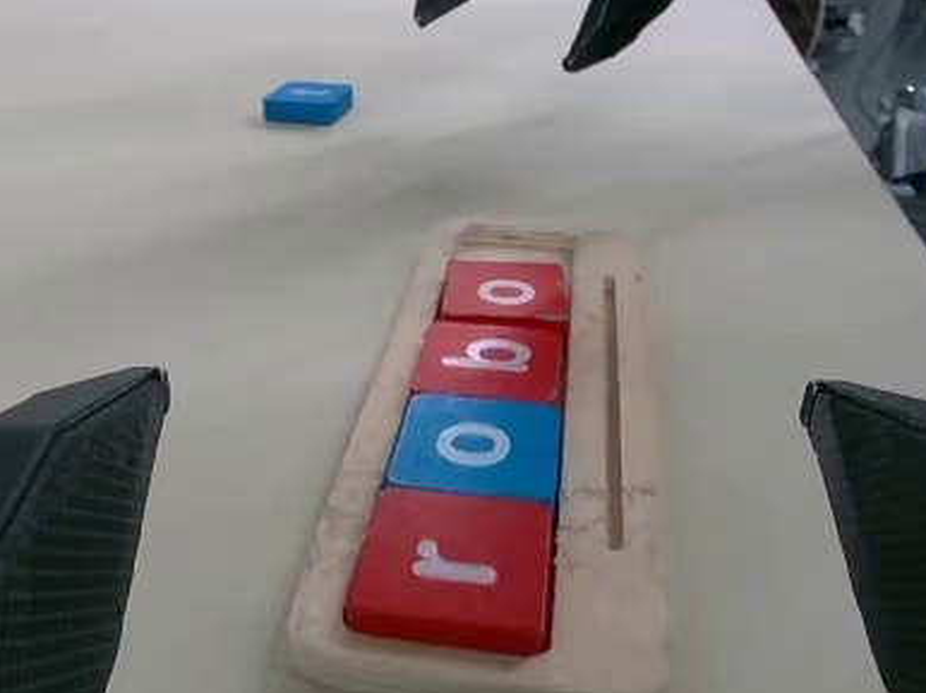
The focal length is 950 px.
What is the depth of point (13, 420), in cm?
7.7
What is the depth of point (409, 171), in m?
0.348
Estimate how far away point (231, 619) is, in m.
0.166
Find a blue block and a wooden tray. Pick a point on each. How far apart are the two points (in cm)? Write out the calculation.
Blue block: pixel (459, 444), depth ≈ 18.7 cm
Wooden tray: pixel (603, 667), depth ≈ 14.4 cm
Gap in the image plane ≈ 3.6 cm
Depth gap = 18.7 - 14.4 = 4.3 cm
Total distance = √(gap in the image plane² + depth gap²) = √(3.6² + 4.3²) = 5.6 cm
